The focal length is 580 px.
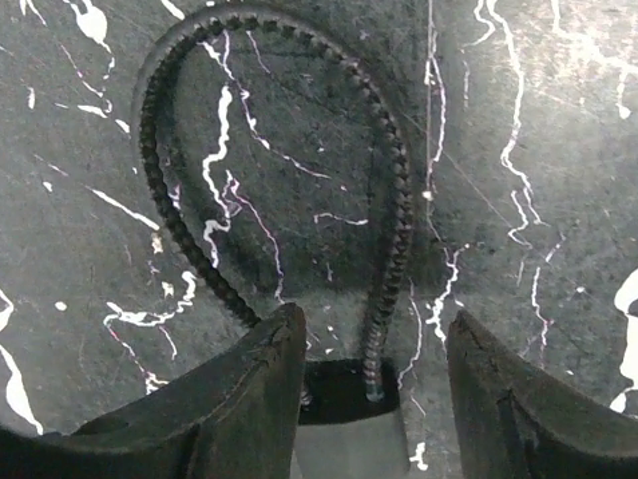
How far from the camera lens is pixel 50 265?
0.525ft

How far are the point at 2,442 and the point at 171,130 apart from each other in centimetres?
10.3

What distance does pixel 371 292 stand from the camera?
0.515ft

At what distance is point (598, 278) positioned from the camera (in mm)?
149

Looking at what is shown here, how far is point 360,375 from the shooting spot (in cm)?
17.3

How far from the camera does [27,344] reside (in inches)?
7.02

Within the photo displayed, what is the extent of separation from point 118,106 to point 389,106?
0.195ft

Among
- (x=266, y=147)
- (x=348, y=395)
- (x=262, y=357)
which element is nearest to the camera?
(x=262, y=357)

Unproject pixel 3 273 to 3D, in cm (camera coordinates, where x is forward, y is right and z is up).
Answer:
(16.3, -8.3, -0.9)

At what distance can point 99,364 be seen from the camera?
18.2cm

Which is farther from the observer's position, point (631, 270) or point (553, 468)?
point (631, 270)

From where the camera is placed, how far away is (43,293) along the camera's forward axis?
0.545 ft

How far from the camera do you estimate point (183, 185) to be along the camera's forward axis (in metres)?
0.142

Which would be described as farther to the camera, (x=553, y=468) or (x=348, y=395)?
(x=348, y=395)

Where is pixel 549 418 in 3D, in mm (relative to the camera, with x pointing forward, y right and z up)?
(76, 32, -25)

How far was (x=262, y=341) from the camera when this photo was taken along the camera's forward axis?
118 millimetres

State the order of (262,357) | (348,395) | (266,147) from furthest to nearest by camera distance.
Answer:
(348,395), (266,147), (262,357)

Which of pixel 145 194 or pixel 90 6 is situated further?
pixel 145 194

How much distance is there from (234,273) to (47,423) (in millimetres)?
96

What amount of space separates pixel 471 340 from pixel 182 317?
8.7 cm

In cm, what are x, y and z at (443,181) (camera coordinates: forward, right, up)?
(13.6, 3.0, 1.4)

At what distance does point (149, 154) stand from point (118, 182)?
0.52 inches

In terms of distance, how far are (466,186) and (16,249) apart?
0.380ft
